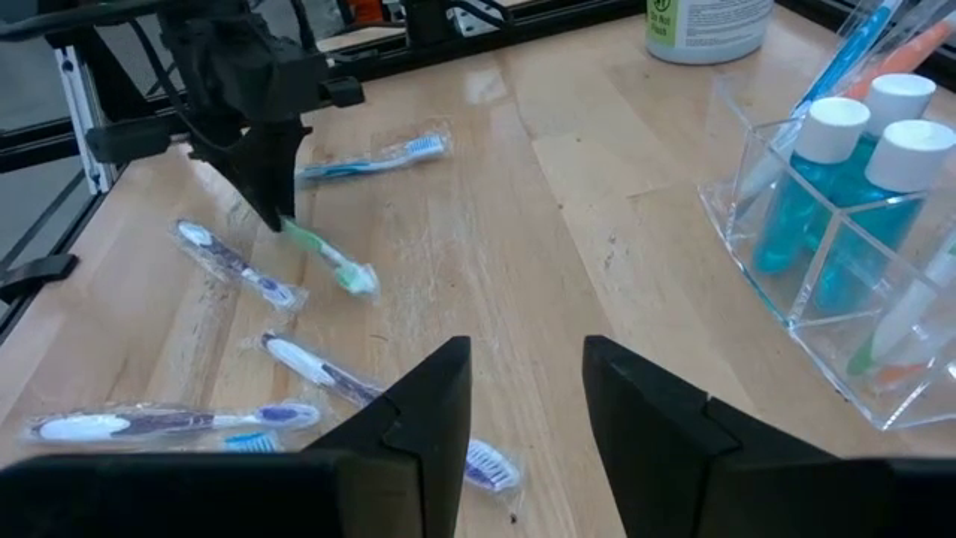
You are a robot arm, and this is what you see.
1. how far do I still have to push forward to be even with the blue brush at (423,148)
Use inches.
12.9 in
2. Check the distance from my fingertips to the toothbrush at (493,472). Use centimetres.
12.2 cm
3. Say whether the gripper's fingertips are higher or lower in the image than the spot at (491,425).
higher
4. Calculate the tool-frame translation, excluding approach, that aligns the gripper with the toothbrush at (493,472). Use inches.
0.2 in to the left and 3.9 in down
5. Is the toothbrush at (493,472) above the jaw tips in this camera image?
no
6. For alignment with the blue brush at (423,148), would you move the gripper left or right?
left
